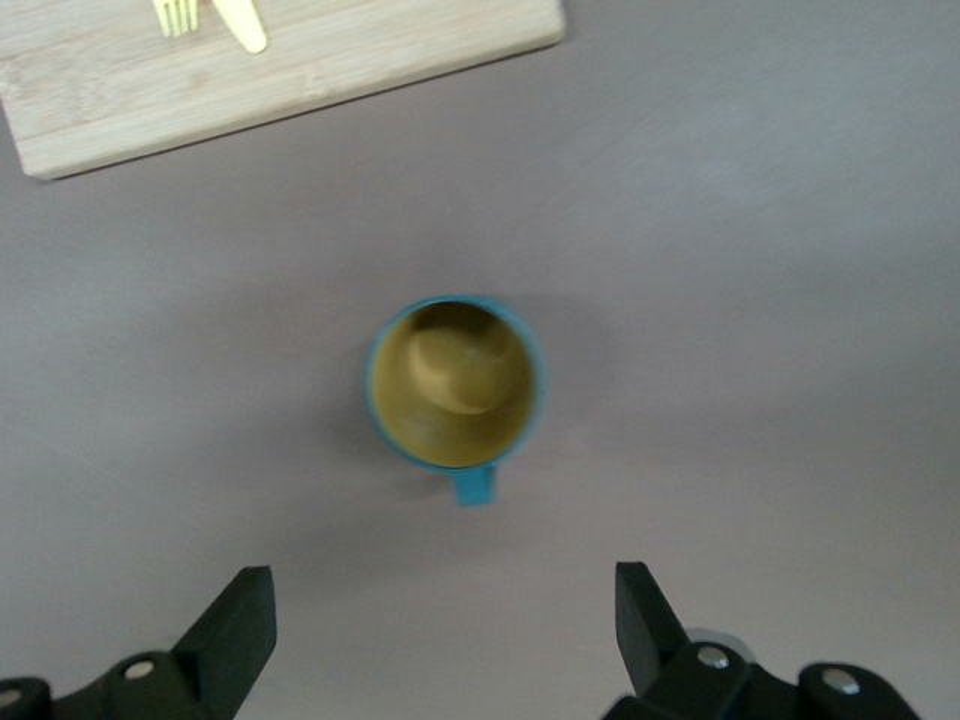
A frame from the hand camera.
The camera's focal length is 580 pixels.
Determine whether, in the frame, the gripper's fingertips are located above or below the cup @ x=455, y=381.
below
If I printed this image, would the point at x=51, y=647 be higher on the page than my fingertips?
no
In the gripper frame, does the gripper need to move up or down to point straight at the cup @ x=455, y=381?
up
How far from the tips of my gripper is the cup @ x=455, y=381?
0.195 m
